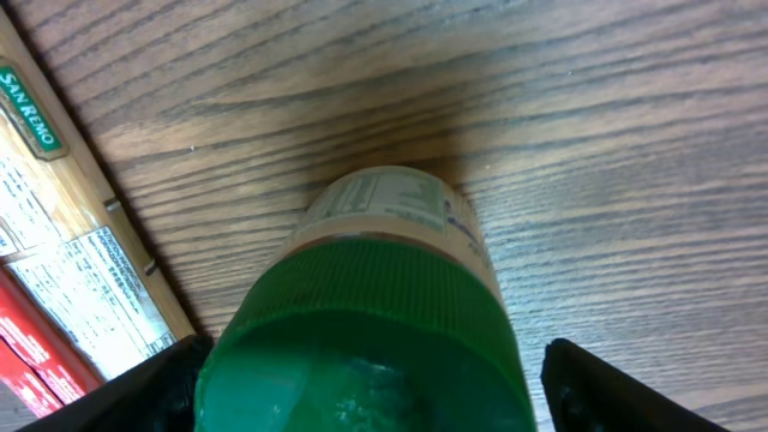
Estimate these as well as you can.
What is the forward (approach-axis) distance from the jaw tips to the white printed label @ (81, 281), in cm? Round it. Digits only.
4
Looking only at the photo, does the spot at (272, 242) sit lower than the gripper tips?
no
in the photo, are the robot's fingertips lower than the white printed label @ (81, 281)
yes
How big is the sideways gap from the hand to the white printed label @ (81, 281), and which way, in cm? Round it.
left: 11
